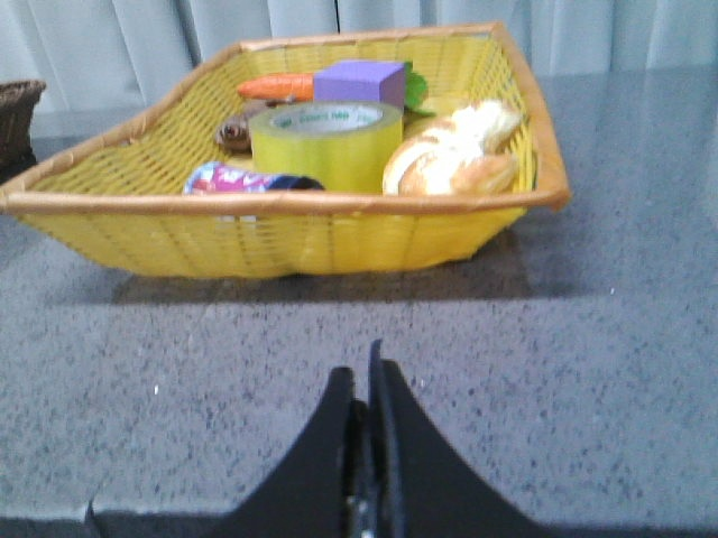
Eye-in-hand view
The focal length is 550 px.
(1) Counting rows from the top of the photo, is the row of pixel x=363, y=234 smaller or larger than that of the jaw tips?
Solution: smaller
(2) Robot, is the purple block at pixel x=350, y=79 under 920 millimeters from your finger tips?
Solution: yes
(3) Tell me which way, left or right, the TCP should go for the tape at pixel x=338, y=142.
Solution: left
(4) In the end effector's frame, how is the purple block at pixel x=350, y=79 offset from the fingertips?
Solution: 0.01 meters left, 0.05 meters up, 0.36 meters forward
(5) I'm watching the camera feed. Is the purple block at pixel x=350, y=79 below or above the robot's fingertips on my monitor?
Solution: above
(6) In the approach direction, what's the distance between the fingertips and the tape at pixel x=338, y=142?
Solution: around 0.26 meters
